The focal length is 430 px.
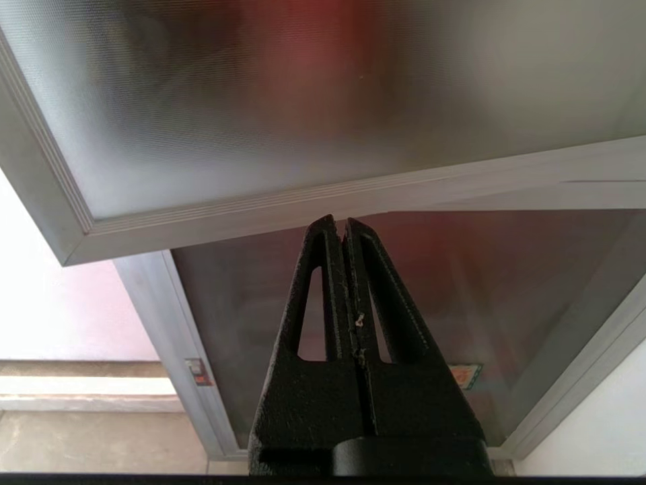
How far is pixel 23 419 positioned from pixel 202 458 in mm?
519

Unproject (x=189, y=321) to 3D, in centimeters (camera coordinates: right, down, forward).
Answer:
(-17.9, 10.6, 57.6)

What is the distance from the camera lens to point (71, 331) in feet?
3.216

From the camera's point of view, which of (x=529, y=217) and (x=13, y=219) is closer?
(x=529, y=217)

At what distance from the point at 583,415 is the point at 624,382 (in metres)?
0.130

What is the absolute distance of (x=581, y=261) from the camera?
50.7cm

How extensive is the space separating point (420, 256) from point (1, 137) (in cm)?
39.6

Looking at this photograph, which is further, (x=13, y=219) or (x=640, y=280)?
(x=13, y=219)

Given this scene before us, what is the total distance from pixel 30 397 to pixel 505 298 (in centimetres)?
121.7

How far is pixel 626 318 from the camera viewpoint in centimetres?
58.8

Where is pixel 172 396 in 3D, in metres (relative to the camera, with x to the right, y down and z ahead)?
(-0.400, 0.408, 1.139)

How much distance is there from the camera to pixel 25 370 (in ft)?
3.496

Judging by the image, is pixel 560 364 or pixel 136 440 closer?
pixel 560 364

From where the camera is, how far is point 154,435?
1141mm

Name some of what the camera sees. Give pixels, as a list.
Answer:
- shorter dark glass panel [510,282]
- small red label [465,375]

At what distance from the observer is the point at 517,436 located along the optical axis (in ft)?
2.875

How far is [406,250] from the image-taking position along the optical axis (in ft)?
1.605

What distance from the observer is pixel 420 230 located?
465 millimetres
